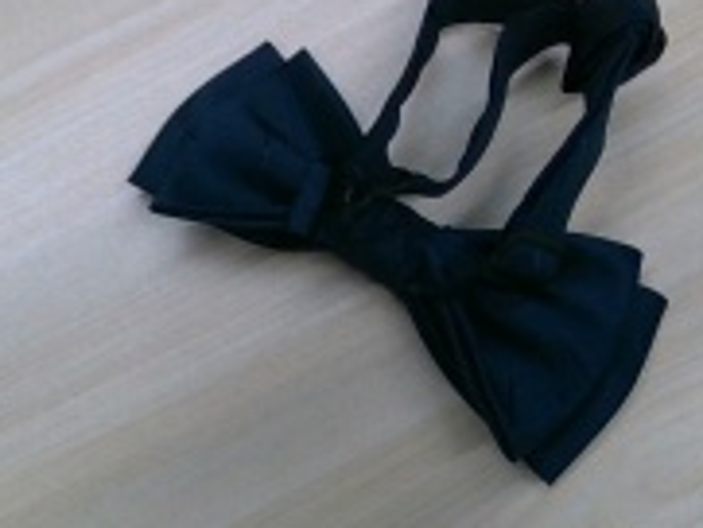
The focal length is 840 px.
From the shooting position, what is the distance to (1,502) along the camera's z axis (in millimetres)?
181

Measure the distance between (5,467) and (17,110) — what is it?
86 millimetres

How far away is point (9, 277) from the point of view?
0.634 feet

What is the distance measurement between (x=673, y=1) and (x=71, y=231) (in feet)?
0.52

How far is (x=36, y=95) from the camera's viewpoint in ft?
0.67

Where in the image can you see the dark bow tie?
[417, 242]

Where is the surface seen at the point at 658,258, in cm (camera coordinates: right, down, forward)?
(6.9, -0.2, 19.4)

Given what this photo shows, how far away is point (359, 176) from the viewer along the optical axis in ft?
0.59

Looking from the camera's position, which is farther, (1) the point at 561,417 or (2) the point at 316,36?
(2) the point at 316,36

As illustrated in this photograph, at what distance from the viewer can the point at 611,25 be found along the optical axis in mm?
174

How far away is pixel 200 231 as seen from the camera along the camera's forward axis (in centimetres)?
19.6

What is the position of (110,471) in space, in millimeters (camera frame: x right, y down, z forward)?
(-53, 45, 183)

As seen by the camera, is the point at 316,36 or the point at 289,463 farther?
the point at 316,36

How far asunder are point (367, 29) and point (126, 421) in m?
0.11

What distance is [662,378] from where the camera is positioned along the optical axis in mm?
188

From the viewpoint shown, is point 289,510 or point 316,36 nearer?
point 289,510

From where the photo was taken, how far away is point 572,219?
0.645 feet
